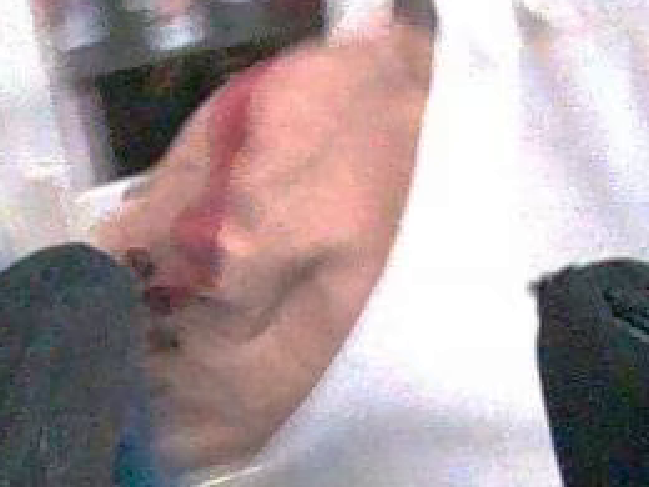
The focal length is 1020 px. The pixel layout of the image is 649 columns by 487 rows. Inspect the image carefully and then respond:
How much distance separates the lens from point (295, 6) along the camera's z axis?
0.882 metres

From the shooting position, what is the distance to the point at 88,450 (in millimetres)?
76

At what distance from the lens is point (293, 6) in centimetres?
88.1

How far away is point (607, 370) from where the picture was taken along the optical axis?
8.5 cm

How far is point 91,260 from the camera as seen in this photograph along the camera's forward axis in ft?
0.303

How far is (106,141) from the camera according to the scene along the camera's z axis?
0.875 meters

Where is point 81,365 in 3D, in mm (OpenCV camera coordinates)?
(-19, 10, 78)

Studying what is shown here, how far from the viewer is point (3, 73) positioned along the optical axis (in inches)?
31.72

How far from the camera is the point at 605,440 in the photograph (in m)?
0.086

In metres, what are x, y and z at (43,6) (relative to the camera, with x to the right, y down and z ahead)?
(-0.228, -0.191, 0.802)

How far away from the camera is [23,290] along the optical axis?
8.4 centimetres
